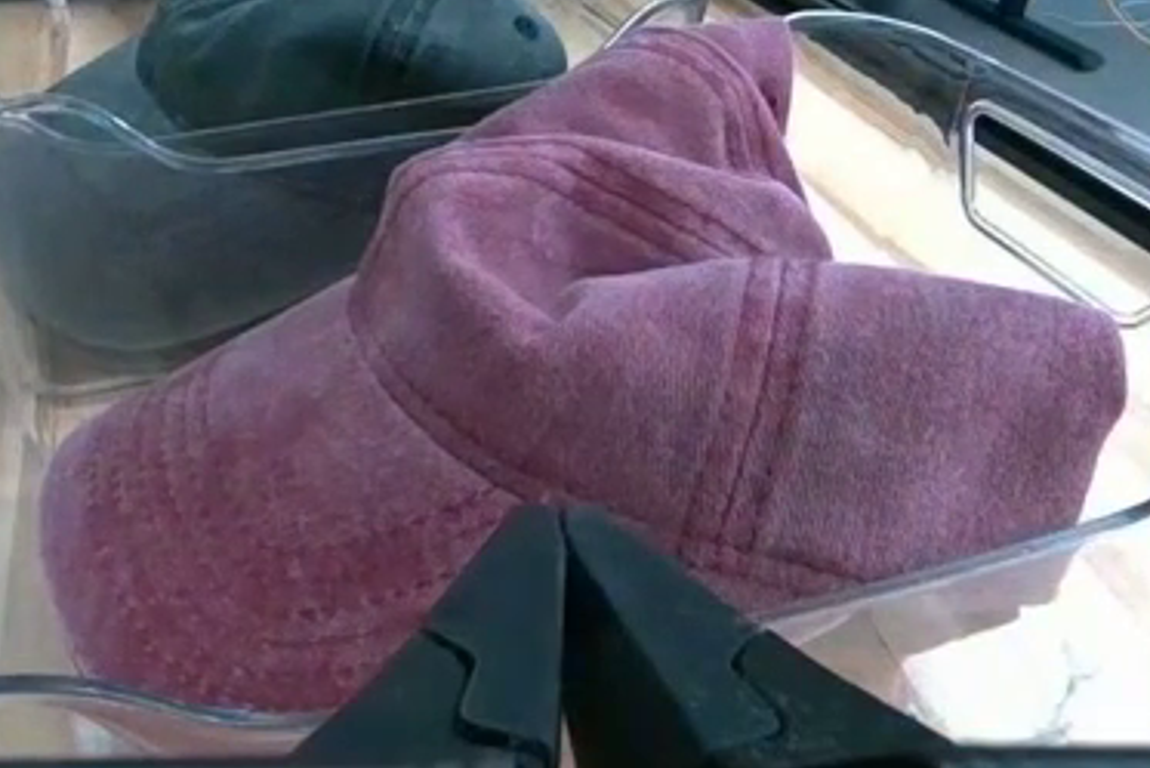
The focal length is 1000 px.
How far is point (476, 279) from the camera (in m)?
0.173
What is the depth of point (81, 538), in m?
0.188
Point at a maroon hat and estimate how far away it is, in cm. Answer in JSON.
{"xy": [602, 340], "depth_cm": 16.1}
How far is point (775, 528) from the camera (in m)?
0.153
